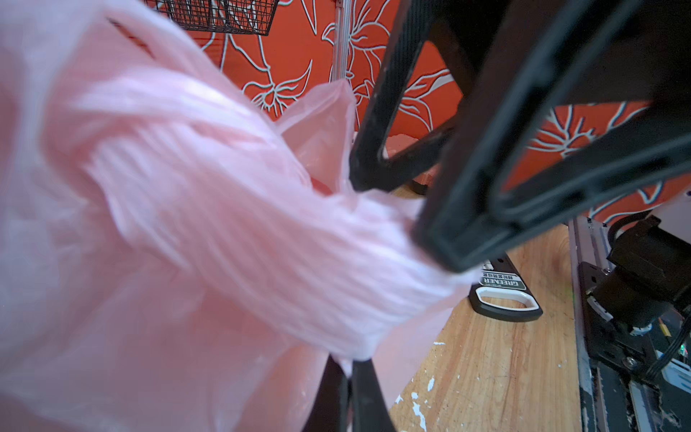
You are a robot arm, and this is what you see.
Input: Tell me the distance between the camera and the point at [402, 319]. Answer in mm.
Output: Approximately 73mm
Input: Is the distance from the camera to the point at [99, 109] smaller than the distance from the camera to the point at [556, 413]?
Output: Yep
Input: Which sits further from the lens, the point at [596, 337] or the point at [366, 402]?
Output: The point at [596, 337]
Input: Quick one: depth of the point at [488, 303], in mm?
Output: Approximately 345mm
Input: i need the depth for the point at [633, 336]
Answer in mm.
Output: Approximately 326mm
Input: Checking: how far is the point at [366, 402] from the point at [596, 337], in mm?
Output: Approximately 426mm
